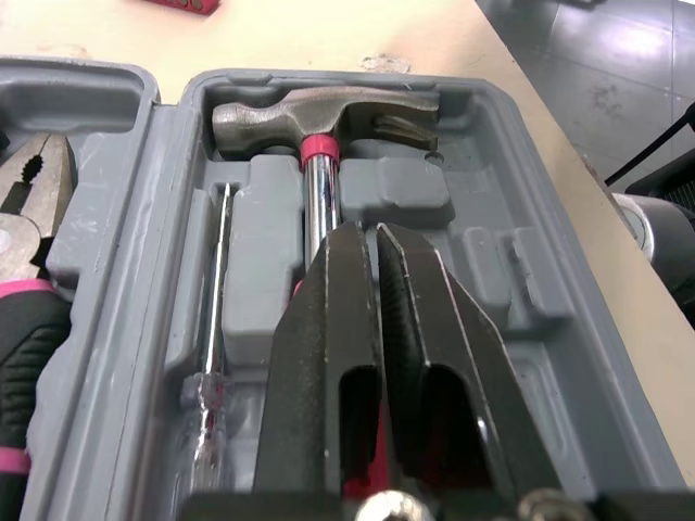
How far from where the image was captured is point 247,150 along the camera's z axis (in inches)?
5.59

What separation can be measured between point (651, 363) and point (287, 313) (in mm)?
119

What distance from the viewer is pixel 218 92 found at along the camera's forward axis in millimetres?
146

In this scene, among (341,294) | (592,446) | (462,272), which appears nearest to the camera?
(341,294)

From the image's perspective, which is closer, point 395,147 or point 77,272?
point 77,272

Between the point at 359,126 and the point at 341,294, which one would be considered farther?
the point at 359,126

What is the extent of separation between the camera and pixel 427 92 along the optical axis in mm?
153

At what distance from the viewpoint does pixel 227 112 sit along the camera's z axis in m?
0.14

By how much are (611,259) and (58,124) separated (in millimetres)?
204

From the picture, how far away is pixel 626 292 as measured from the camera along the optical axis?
0.480ft

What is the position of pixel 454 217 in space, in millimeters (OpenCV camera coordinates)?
(34, -13, 136)

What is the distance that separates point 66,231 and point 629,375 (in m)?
0.14

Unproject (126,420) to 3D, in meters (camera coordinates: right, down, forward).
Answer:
(-0.044, 0.032, 0.083)

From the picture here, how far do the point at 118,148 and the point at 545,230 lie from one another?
12.8 cm

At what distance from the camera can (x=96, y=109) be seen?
147 mm

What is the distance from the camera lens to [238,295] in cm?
10.4

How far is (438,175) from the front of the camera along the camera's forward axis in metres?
0.13

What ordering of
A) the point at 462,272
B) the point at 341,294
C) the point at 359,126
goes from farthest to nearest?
the point at 359,126
the point at 462,272
the point at 341,294

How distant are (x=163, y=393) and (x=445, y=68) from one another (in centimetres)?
22.5

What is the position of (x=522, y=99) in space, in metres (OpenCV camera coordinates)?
(0.092, -0.084, 0.223)

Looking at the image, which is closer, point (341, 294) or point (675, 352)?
point (341, 294)

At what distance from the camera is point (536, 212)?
12.8 cm
